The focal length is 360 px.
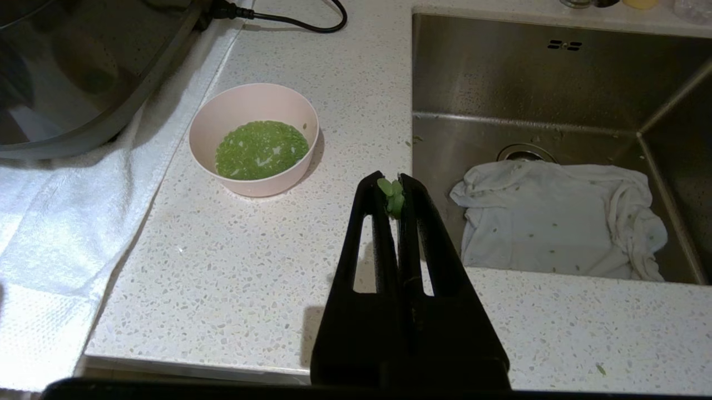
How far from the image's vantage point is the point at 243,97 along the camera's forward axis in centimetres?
35.9

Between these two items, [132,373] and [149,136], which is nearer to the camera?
[132,373]

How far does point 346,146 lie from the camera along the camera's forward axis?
37.0 centimetres

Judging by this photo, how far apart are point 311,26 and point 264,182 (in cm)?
24.9

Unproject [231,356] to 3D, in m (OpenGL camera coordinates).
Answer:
(-0.097, -0.120, -0.273)

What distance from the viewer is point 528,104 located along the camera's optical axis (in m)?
0.62

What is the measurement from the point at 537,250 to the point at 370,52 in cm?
36.7

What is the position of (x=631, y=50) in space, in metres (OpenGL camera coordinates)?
(0.401, 0.218, -0.522)

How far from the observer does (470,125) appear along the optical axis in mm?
647

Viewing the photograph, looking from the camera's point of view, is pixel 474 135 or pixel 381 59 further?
pixel 474 135

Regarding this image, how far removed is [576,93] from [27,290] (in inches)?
29.21

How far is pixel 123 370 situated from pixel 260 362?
111mm

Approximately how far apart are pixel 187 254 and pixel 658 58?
0.68m

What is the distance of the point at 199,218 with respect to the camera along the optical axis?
328 millimetres

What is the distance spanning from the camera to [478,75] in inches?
22.98

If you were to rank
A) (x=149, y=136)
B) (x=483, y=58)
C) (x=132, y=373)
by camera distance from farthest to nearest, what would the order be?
(x=483, y=58) → (x=149, y=136) → (x=132, y=373)

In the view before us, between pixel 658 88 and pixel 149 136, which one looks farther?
pixel 658 88

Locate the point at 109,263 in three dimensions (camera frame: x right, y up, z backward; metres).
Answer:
(-0.212, -0.055, -0.304)

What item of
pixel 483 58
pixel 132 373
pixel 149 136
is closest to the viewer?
pixel 132 373

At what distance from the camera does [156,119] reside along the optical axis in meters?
0.38

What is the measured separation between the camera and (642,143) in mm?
618

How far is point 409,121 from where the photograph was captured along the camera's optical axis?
387 mm

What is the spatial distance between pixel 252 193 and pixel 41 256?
0.18 meters
